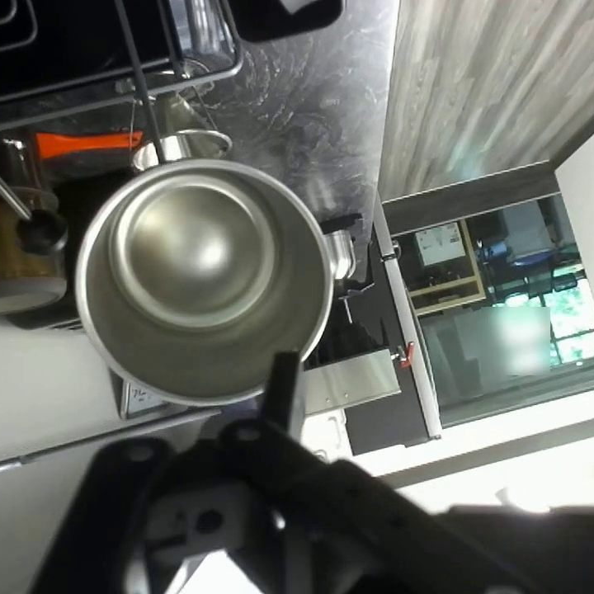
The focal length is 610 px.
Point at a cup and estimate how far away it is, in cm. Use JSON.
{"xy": [196, 280], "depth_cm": 27.7}
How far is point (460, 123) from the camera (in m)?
3.967
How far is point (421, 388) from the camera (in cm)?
344.9
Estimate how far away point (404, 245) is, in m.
5.834
